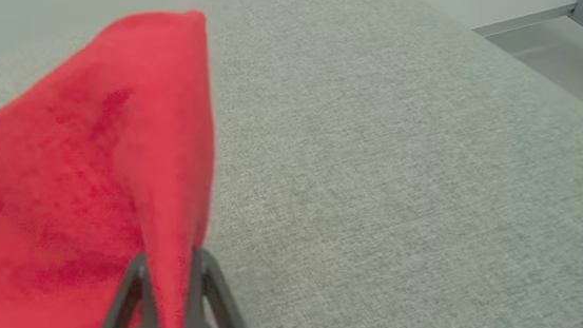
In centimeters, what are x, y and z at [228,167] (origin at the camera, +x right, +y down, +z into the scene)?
(-2.9, 0.1, 24.7)

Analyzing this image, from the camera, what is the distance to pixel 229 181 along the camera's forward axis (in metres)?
0.240

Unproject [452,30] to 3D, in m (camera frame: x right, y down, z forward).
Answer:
(0.097, -0.082, 0.372)

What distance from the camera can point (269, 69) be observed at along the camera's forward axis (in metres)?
0.313

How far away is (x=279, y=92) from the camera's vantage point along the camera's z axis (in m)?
0.297

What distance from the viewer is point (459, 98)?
0.302 m

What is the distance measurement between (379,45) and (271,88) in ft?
0.256

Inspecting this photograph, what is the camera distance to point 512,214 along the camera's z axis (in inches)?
9.47

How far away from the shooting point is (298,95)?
29.4cm

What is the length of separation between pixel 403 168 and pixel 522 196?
1.90 inches

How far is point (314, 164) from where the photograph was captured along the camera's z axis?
0.253m

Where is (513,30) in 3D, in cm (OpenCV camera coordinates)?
(35.5, -21.6, 100.1)

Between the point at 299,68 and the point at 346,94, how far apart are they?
1.38 inches

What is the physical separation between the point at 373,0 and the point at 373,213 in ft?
0.686

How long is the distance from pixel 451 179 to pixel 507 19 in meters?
0.802

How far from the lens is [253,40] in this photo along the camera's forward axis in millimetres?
341

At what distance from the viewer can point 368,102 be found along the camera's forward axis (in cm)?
29.3

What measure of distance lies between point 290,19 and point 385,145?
138 millimetres
